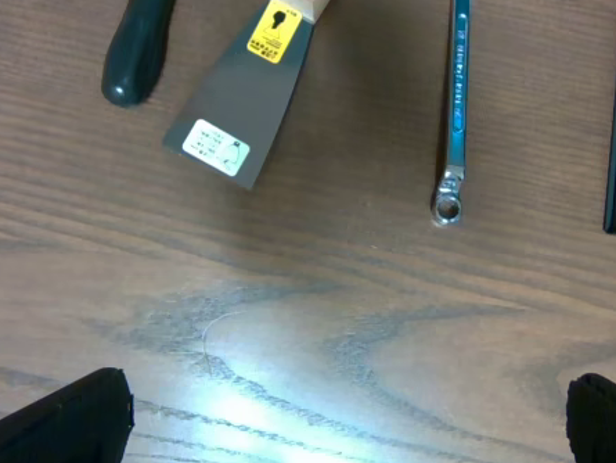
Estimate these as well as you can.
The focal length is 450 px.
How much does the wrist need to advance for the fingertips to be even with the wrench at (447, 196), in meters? 0.153 meters from the fingertips.
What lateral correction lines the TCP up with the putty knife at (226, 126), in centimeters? 6.3 centimeters to the left to line up with the putty knife at (226, 126).
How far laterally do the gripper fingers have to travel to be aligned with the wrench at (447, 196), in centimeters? 5.1 centimeters to the right to line up with the wrench at (447, 196).
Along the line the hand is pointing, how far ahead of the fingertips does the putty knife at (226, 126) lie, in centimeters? 15.8 centimeters.
